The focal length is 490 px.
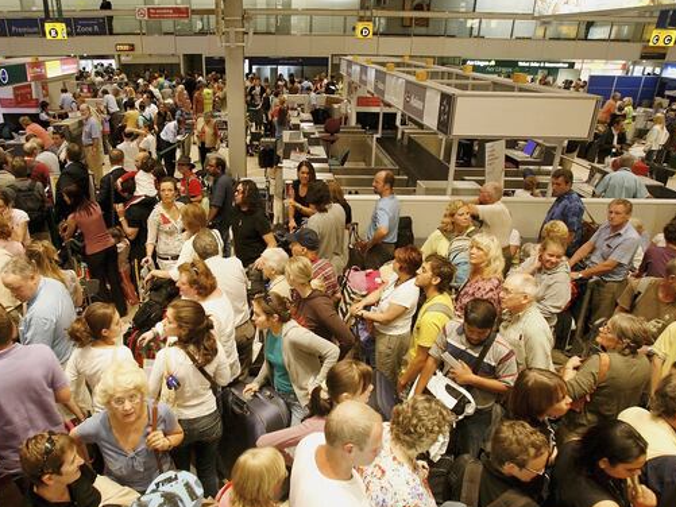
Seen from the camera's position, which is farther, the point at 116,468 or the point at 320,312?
the point at 320,312

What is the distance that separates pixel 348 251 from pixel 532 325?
2683mm

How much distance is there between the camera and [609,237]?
4.79m

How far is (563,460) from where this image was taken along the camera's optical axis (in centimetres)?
212

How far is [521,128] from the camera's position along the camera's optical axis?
19.7 ft

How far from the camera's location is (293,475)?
1.90m

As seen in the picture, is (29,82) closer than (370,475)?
No

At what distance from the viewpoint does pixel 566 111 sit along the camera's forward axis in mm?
5994

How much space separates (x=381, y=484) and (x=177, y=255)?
3349 mm

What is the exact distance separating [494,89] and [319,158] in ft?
10.4

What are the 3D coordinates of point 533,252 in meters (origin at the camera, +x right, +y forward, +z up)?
(1.77, 4.75, 0.00)

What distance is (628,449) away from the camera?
1.87 meters

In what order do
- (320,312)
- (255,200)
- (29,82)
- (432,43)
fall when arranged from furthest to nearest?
(432,43) → (29,82) → (255,200) → (320,312)

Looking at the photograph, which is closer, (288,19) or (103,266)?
(103,266)

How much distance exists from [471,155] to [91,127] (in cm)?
808

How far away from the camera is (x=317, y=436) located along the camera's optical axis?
2025 millimetres

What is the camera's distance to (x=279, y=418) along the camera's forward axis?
2906 millimetres

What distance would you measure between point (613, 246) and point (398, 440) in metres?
3.55

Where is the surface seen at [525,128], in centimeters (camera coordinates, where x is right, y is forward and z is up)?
(213, 601, 144)

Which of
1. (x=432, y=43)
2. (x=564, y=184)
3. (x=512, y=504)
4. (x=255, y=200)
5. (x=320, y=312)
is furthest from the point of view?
(x=432, y=43)

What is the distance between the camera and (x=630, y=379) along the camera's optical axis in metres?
2.75

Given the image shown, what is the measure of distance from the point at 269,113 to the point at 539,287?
11.5 meters

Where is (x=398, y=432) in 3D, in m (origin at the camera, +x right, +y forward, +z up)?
(0.25, 2.09, -0.75)
